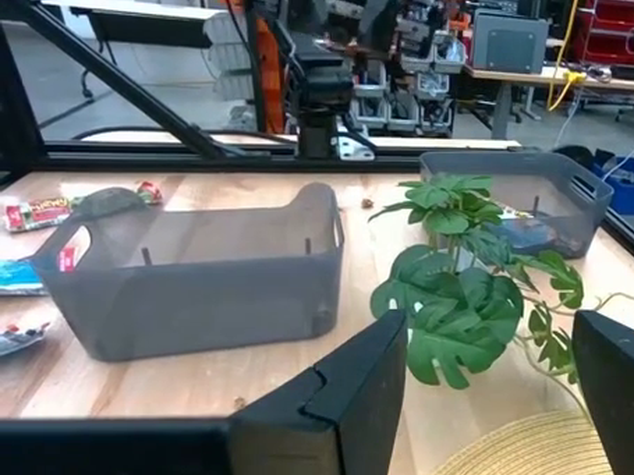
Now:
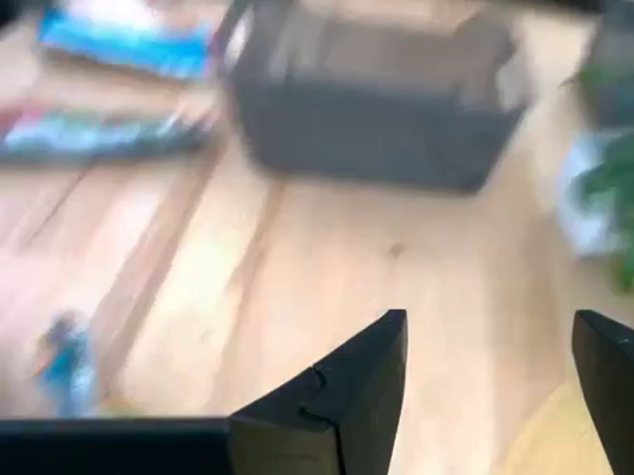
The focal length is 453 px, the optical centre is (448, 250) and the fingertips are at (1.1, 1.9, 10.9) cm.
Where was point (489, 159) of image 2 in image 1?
[323, 298]
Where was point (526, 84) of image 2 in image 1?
[341, 228]
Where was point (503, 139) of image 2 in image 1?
[336, 277]
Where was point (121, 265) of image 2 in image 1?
out of view
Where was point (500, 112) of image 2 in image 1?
[334, 255]
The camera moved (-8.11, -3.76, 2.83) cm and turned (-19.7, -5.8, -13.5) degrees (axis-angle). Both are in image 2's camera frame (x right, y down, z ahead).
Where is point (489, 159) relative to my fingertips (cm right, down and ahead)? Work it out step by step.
In image 1: (323, 298)
Lens distortion: small
With the camera's turn undone = (323, 298) rotated by (19.7, 5.8, 13.5) degrees = (379, 116)
Parallax in x = 379 − 489 = -110 px
Pixels from centre = 379 − 448 = -69 px
Depth = (focal length × move right − pixels from centre × move ahead) ÷ parallax = (453 × (-8.11) − (-69) × 2.83) ÷ (-110) = (-3673.83 − (-195.27)) ÷ (-110) = -3478.56 ÷ (-110) = 31.6 cm
Right of the camera = (x − centre x) × depth ÷ focal length = (489 − 448) × 31.6 ÷ 453 = 2.9 cm
Down from the camera = (y − centre y) × depth ÷ focal length = (159 − 250) × 31.6 ÷ 453 = -6.3 cm
Offset = (right, down, depth) − fingertips = (2.9, -6.3, 31.6) − (1.1, 1.9, 10.9) = (1.8, -8.2, 20.7) cm
Between the fingers? no
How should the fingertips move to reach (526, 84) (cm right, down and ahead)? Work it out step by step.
In image 1: (341, 228)
Lens distortion: small
With the camera's turn undone = (341, 228) rotated by (19.7, 5.8, 13.5) degrees = (409, 44)
Parallax in x = 409 − 526 = -117 px
Pixels from centre = 409 − 448 = -39 px
Depth = (focal length × move right − pixels from centre × move ahead) ÷ parallax = (453 × (-8.11) − (-39) × 2.83) ÷ (-117) = (-3673.83 − (-110.37)) ÷ (-117) = -3563.46 ÷ (-117) = 30.5 cm
Right of the camera = (x − centre x) × depth ÷ focal length = (526 − 448) × 30.5 ÷ 453 = 5.3 cm
Down from the camera = (y − centre y) × depth ÷ focal length = (84 − 250) × 30.5 ÷ 453 = -11.2 cm
Offset = (right, down, depth) − fingertips = (5.3, -11.2, 30.5) − (1.1, 1.9, 10.9) = (4.2, -13.1, 19.6) cm
Between the fingers? no
